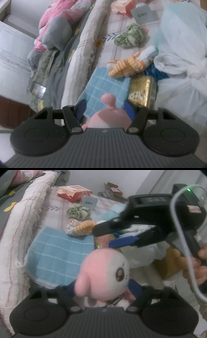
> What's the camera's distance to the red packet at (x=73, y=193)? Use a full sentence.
The red packet at (x=73, y=193) sits 33.2 centimeters from the camera.
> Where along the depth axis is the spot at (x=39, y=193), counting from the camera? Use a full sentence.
The range from the camera to the spot at (x=39, y=193) is 20.1 centimeters.
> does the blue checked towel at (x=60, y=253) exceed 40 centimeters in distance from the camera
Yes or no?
no
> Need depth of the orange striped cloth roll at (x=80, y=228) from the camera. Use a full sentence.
From the look of it, the orange striped cloth roll at (x=80, y=228) is 21.0 centimeters from the camera.
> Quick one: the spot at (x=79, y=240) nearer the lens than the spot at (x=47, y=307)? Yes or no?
no
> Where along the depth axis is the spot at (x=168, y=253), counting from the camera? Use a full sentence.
The distance between the lens and the spot at (x=168, y=253) is 26.9 centimeters.
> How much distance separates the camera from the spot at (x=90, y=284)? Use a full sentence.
The camera's distance to the spot at (x=90, y=284) comes out to 12.6 centimeters.
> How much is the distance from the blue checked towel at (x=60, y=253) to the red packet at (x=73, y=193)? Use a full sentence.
The real-world distance between the blue checked towel at (x=60, y=253) and the red packet at (x=73, y=193) is approximately 31.3 centimeters.
